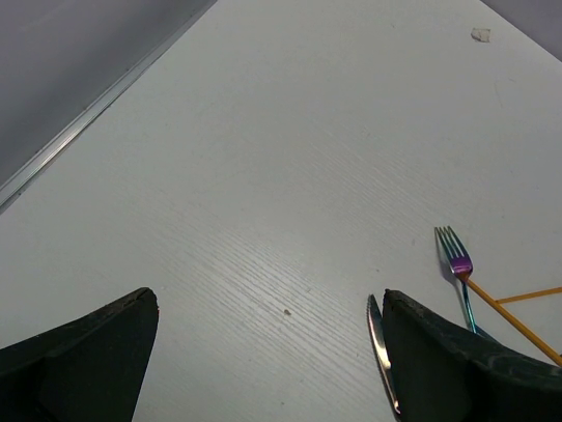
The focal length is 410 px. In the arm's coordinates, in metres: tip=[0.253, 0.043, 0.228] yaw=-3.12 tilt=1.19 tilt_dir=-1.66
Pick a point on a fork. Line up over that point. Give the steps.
Fork: at (459, 259)
Going straight down, the gripper lands at: (214, 341)
Error right in the image ≈ 0.240 m
Error up in the image ≈ 0.083 m
Image right, in the arm's axes = (cos(yaw), sin(yaw)) = (cos(-3.12), sin(-3.12)) = (-1.000, -0.022)
Image up, in the arm's axes = (-sin(yaw), cos(yaw)) = (0.022, -1.000)
Move = error right * image right + error up * image up = 0.240 * (-1.000, -0.022) + 0.083 * (0.022, -1.000) = (-0.238, -0.088) m
Goal = tip + move = (0.253, 0.043) + (-0.238, -0.088) = (0.015, -0.045) m
Distance to move = sqrt((-0.238)^2 + (-0.088)^2) = 0.254 m
Lined up to begin with (within 0.02 m)? 0.254 >= 0.02, so no
